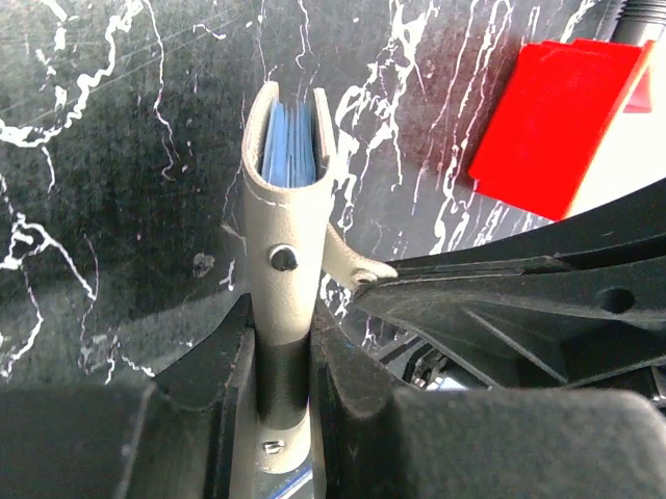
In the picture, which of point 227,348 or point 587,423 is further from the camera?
point 227,348

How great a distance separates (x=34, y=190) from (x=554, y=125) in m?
0.32

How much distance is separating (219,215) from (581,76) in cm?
27.2

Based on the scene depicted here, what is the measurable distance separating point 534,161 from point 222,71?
0.25 meters

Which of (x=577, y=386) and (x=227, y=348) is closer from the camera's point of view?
(x=227, y=348)

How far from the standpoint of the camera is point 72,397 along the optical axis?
3.1 centimetres

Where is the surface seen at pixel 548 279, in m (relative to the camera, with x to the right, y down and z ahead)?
(0.069, 0.010, 0.151)

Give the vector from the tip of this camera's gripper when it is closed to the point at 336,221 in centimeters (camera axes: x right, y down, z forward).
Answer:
(1.8, -3.4, 10.2)

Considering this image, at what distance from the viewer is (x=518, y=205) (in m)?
0.35

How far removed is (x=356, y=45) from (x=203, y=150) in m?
0.09

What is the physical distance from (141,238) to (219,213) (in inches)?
1.38

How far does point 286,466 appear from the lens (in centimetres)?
14.1

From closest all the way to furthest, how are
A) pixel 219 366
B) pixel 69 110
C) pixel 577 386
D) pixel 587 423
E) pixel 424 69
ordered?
pixel 587 423 < pixel 219 366 < pixel 69 110 < pixel 577 386 < pixel 424 69

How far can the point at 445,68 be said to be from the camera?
27.0 cm

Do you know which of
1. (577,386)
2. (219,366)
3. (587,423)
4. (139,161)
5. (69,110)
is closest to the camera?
(587,423)

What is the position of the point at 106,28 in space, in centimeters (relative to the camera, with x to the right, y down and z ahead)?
(-6.3, -6.1, 11.9)

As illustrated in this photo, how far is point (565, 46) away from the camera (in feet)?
1.09

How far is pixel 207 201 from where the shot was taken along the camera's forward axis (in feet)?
0.57

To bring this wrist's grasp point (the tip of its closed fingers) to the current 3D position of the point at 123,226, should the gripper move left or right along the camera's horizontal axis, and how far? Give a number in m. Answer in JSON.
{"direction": "left", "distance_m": 0.055}

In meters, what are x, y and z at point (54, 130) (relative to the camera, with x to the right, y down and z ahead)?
(-0.078, -0.034, 0.119)

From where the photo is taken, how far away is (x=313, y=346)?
100 mm

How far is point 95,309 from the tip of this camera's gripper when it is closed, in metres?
0.07

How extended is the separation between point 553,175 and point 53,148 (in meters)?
0.31

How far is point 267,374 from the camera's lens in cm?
11.4

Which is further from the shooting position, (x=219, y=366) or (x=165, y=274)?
(x=165, y=274)

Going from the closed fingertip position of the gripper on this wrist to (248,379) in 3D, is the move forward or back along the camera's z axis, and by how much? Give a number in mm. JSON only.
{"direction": "back", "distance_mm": 65}

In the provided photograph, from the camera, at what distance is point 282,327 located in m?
0.10
